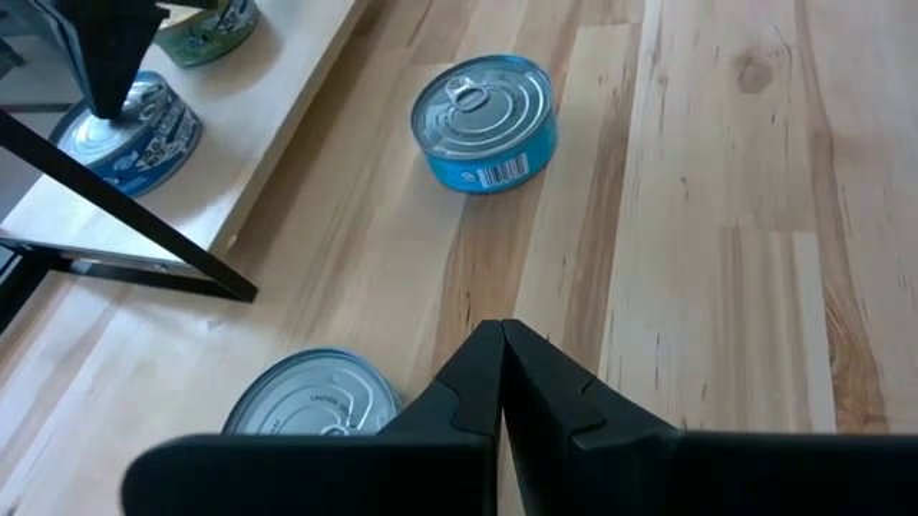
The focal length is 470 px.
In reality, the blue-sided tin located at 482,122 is 8 cm wide.
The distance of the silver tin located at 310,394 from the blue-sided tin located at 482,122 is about 17 cm.
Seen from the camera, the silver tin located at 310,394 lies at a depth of 21 cm.
